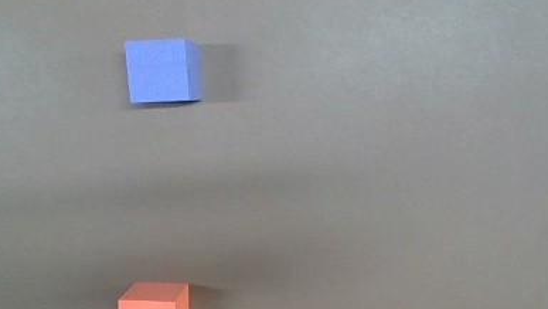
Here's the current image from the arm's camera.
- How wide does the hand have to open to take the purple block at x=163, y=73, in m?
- 0.074 metres
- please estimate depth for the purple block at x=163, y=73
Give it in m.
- 0.536 metres
